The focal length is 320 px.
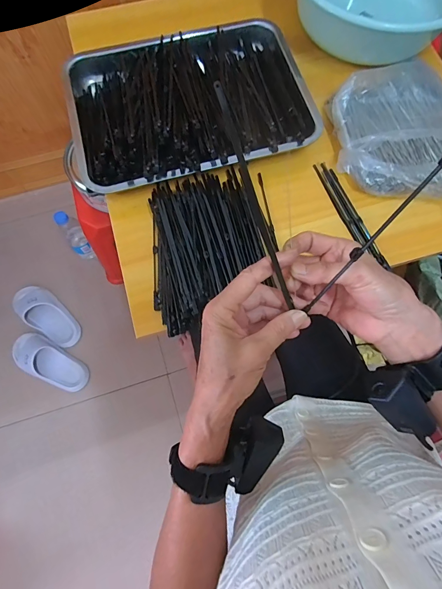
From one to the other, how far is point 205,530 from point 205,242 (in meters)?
0.31

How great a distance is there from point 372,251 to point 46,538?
974 millimetres

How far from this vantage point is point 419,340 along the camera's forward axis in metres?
0.26

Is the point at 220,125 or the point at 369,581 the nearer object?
the point at 369,581

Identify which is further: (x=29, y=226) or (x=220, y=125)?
(x=29, y=226)

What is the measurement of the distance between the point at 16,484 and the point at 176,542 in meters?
0.80

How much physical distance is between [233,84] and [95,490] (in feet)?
3.10

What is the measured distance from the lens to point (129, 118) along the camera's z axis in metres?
0.44

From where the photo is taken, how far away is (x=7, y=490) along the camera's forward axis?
0.81m

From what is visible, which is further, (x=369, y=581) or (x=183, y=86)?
(x=183, y=86)

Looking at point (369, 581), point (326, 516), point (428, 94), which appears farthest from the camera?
point (428, 94)

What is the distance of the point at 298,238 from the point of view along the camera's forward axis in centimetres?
28.7

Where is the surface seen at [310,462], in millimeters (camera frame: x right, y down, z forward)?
(85, 159, 304)

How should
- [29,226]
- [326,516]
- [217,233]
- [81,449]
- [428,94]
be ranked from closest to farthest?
[326,516], [217,233], [428,94], [81,449], [29,226]

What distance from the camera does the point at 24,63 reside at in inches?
27.15

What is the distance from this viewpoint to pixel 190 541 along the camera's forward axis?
25.3 centimetres

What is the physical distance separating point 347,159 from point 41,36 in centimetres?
66.4

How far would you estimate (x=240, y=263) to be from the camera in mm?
420

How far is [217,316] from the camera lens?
0.25 m

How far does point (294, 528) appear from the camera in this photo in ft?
0.74

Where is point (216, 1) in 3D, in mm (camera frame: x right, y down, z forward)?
(-8, -511, 559)

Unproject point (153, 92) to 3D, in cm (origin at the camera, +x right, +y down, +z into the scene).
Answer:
(-9.6, -28.9, 45.9)

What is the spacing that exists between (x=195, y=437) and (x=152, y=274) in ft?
0.79
